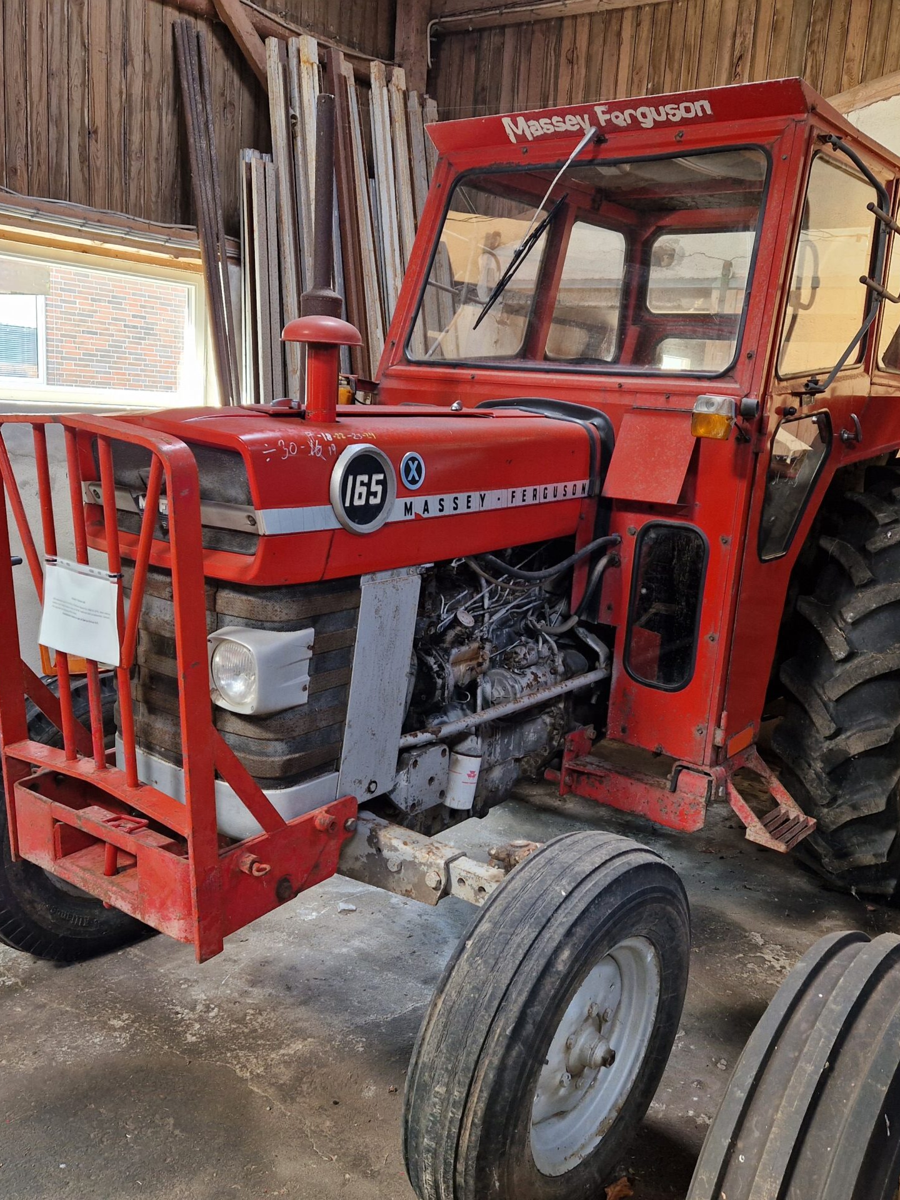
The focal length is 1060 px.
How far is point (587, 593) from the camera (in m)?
2.67
